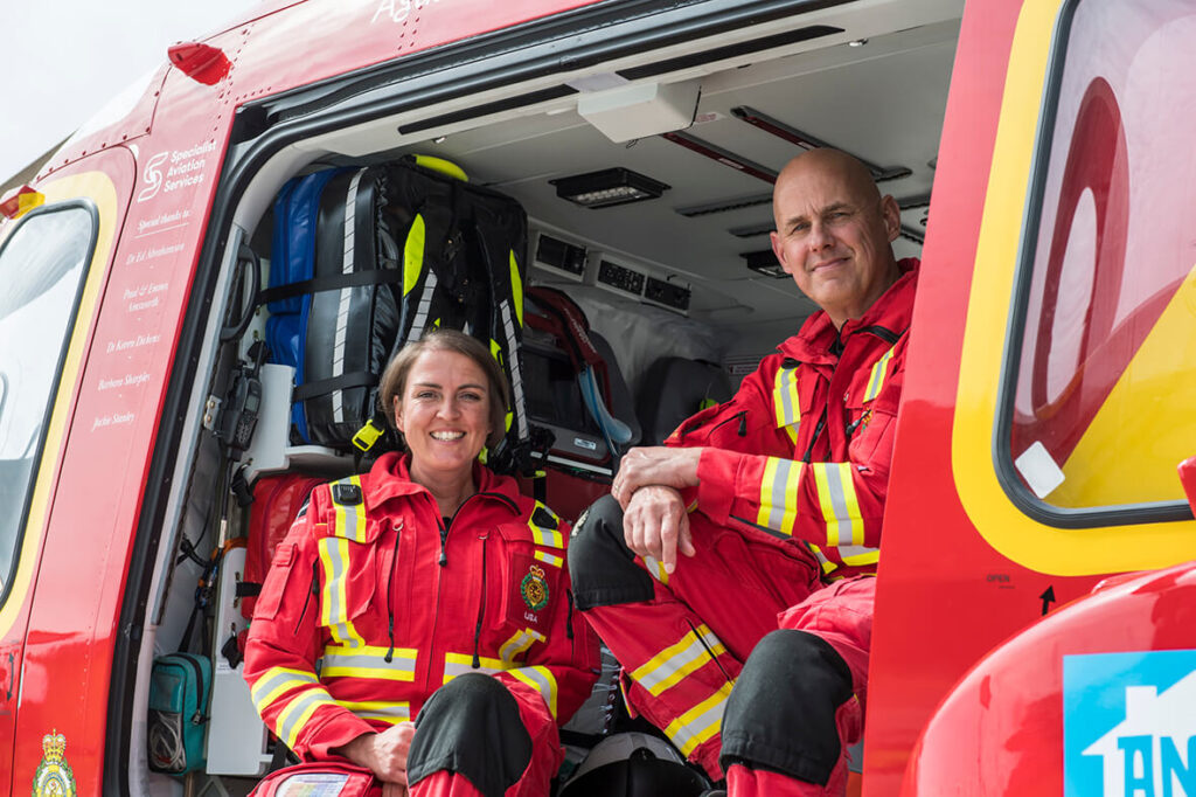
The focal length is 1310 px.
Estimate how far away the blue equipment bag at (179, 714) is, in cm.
331.1
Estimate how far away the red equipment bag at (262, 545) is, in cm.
354.3
